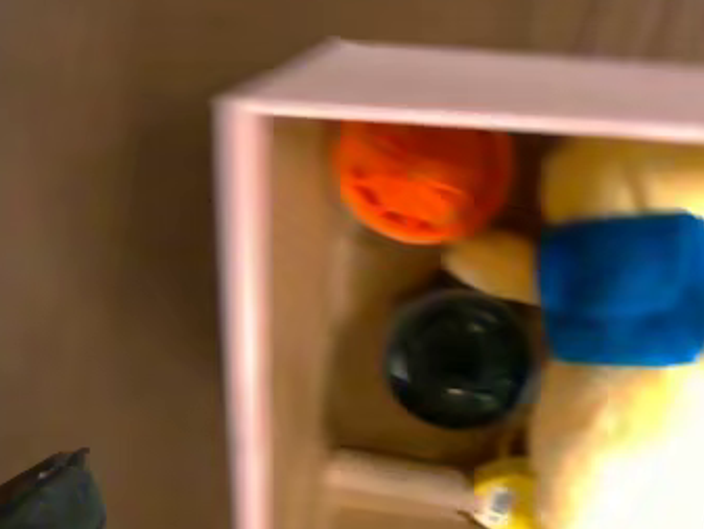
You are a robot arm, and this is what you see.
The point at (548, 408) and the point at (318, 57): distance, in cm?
Best guess: 12.4 centimetres.
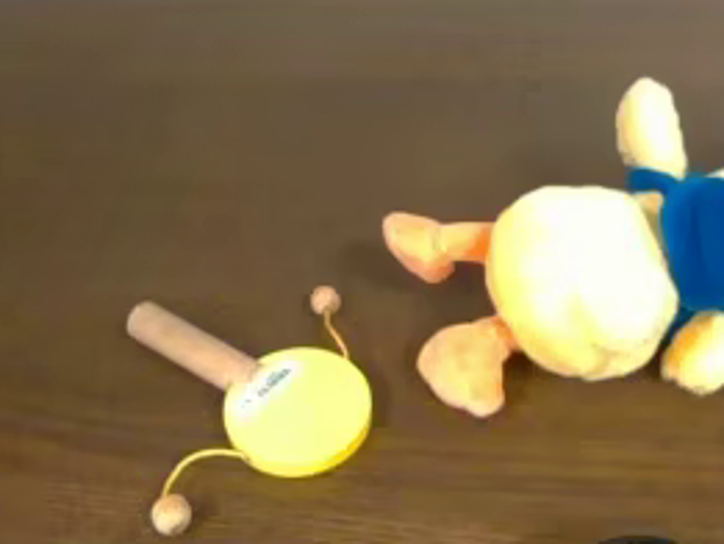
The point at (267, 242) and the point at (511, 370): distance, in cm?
Best guess: 13.1 centimetres.
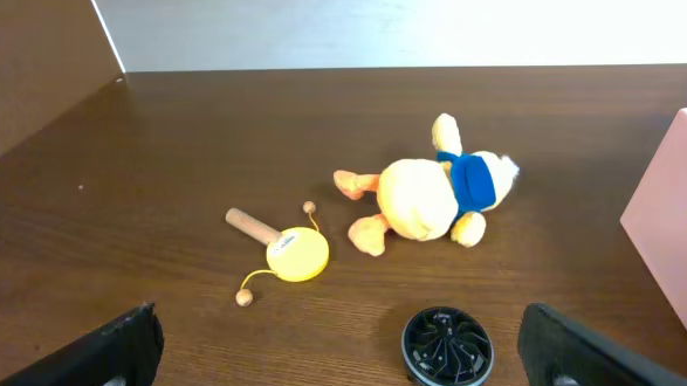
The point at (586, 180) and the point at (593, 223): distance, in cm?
Best guess: 6.0 centimetres.
